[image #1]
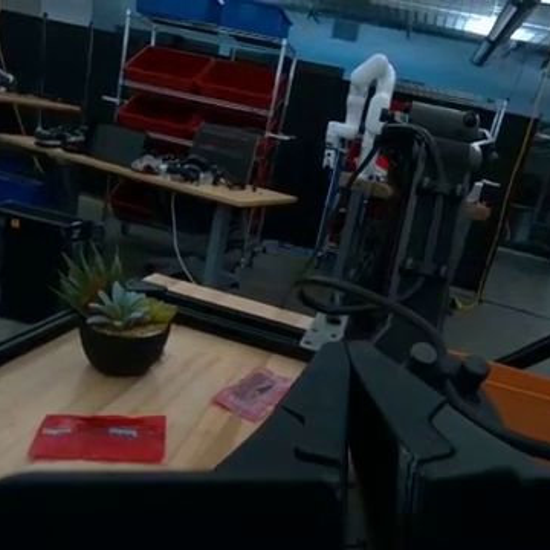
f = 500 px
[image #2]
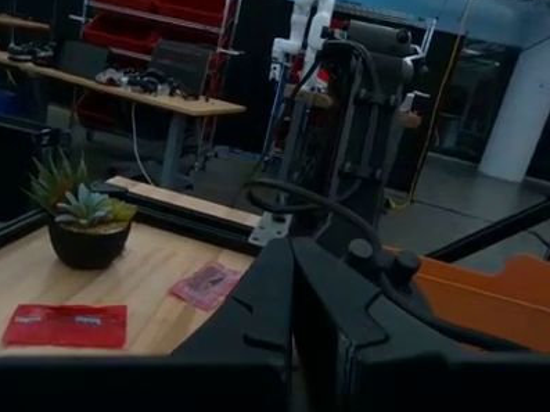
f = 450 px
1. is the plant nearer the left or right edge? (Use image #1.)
left
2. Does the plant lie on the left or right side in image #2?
left
